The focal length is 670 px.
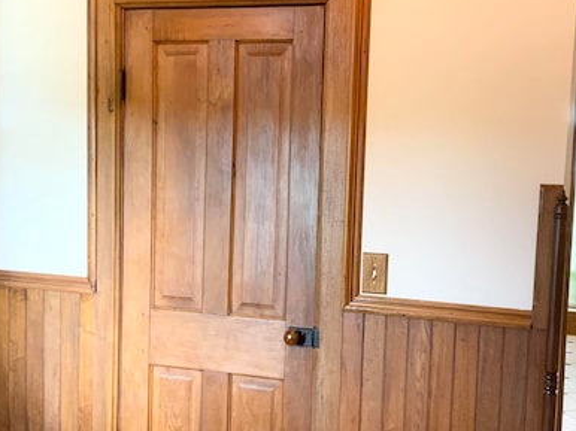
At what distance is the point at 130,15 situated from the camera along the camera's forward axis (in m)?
2.52

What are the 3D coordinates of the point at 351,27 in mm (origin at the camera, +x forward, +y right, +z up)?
(2208, 209, 609)

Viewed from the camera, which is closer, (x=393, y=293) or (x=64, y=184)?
(x=393, y=293)

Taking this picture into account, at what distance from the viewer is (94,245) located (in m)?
2.59

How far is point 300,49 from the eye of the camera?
7.55ft

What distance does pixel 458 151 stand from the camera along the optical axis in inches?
82.9

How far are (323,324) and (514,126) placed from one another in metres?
0.90

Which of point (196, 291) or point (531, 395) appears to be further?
point (196, 291)

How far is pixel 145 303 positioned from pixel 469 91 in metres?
1.39

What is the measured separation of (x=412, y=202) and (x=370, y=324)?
43 centimetres

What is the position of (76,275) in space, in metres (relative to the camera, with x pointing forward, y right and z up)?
(2.64, -0.80, -0.23)

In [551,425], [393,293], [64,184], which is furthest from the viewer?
[64,184]

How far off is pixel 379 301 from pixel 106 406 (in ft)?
3.78

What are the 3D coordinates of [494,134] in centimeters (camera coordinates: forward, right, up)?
(206, 65, 25)

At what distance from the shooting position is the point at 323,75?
2.26m

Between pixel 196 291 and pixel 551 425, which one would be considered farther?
pixel 196 291

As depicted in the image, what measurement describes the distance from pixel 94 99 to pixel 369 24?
1.05 m

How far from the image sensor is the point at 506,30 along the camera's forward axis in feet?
6.69

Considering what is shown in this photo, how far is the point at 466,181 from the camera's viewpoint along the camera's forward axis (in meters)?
2.10

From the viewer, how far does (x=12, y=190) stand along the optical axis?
272cm

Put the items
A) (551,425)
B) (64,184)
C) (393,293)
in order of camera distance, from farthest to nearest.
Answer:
(64,184) > (393,293) > (551,425)

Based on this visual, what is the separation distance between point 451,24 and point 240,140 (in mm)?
811

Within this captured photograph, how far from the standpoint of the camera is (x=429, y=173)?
2.14 meters
